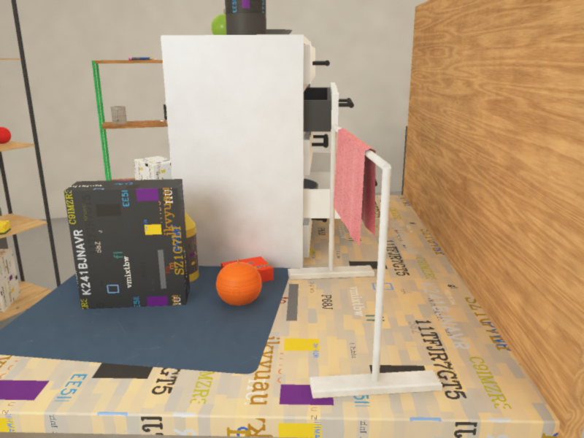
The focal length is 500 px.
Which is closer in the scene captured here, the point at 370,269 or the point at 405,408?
the point at 405,408

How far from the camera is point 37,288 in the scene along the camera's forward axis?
2088 mm

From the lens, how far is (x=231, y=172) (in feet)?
3.08

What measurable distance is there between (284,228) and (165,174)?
34.0 centimetres

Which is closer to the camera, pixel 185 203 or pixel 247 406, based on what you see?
pixel 247 406

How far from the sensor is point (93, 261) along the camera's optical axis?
2.644ft

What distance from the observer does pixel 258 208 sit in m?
0.96

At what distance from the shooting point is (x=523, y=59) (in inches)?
26.52

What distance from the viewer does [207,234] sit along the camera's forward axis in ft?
3.21

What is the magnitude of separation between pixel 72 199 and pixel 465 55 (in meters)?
0.72

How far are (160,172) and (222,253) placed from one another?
0.27 meters

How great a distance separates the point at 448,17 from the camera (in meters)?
1.03

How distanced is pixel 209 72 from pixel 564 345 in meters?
0.68

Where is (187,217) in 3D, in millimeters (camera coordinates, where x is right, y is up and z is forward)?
(-189, 3, 914)

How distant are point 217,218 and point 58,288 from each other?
0.31 metres

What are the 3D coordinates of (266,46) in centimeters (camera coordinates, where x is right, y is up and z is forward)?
(-4.4, 29.6, 86.6)

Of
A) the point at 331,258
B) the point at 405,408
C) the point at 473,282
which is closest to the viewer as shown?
the point at 405,408

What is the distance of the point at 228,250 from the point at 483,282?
0.47 m

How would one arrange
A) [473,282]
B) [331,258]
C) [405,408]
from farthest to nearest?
[331,258] → [473,282] → [405,408]

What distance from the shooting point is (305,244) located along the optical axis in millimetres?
993

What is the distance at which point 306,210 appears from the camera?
0.97 meters

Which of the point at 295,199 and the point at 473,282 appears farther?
the point at 295,199

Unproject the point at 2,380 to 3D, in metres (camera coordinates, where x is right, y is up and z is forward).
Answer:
(-0.371, -0.207, 0.647)
